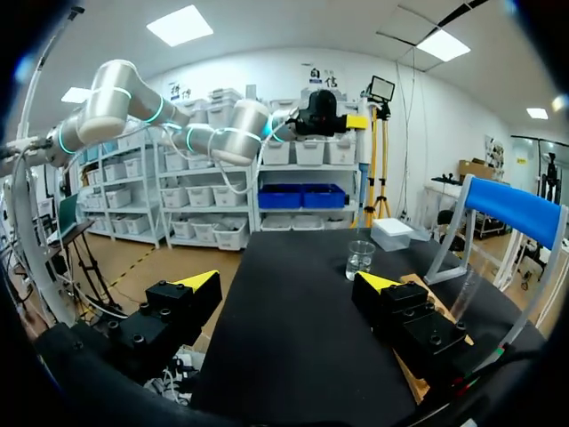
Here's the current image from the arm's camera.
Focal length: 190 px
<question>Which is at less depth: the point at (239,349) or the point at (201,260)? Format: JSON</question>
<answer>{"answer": "point at (239,349)"}</answer>
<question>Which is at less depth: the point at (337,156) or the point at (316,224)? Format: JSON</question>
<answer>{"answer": "point at (337,156)"}</answer>
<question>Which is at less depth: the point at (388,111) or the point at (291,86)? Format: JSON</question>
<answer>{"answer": "point at (388,111)"}</answer>
